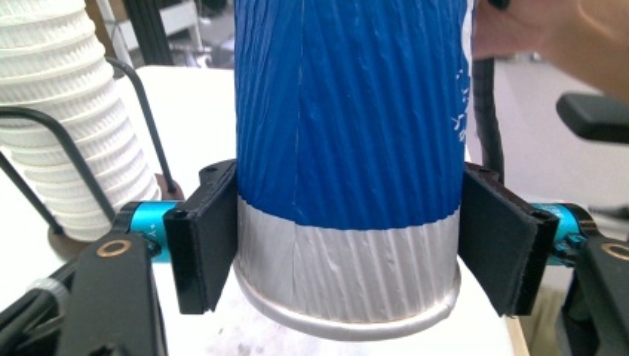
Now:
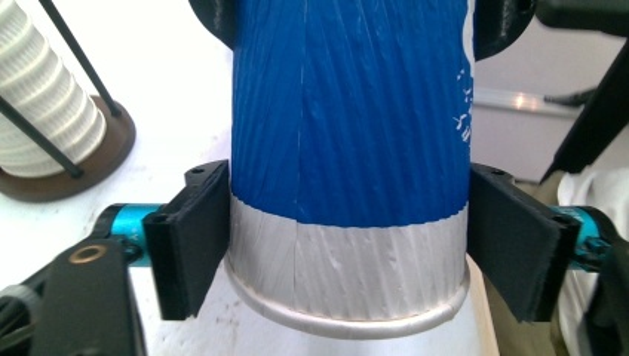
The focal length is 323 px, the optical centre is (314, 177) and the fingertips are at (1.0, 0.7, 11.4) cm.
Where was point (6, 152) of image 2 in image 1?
[74, 216]
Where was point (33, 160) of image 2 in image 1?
[93, 226]
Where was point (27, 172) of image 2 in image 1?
[85, 237]
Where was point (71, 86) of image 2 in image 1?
[142, 165]
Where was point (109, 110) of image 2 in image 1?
[166, 187]
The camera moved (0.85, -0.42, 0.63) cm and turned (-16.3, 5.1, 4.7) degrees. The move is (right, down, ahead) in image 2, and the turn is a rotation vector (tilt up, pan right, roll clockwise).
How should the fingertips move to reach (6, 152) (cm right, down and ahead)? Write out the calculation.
Match in image 1: (74, 216)
Lens distortion: small
Without the rotation = (74, 216) rotated by (16.3, -5.1, -4.7) degrees = (27, 145)
Shift in x = 27 - 6 = 21 px
Pixels from centre = 27 - 314 = -287 px
Depth = (focal length × move right - pixels from centre × move ahead) / shift = (323 × 0.85 - (-287) × 0.63) / 21 = (274.55 - (-180.81)) / 21 = 455.36 / 21 = 21.7 cm
Right of the camera ≈ -20.9 cm
Down from the camera ≈ -1.7 cm
From the fingertips = (right, down, depth) - fingertips = (-20.9, -1.7, 21.7) - (1.0, 0.7, 11.4) = (-21.9, -2.4, 10.3) cm
Is that point where the fingertips would close? no
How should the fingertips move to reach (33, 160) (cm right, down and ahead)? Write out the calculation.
Match in image 1: (93, 226)
Lens distortion: small
Without the rotation = (93, 226) rotated by (16.3, -5.1, -4.7) degrees = (52, 154)
Shift in x = 52 - 33 = 19 px
Pixels from centre = 52 - 314 = -262 px
Depth = (focal length × move right - pixels from centre × move ahead) / shift = (323 × 0.85 - (-262) × 0.63) / 19 = (274.55 - (-165.06)) / 19 = 439.61 / 19 = 23.1 cm
Right of the camera ≈ -20.3 cm
Down from the camera ≈ -1.2 cm
From the fingertips = (right, down, depth) - fingertips = (-20.3, -1.2, 23.1) - (1.0, 0.7, 11.4) = (-21.3, -1.9, 11.7) cm
Is that point where the fingertips would close? no
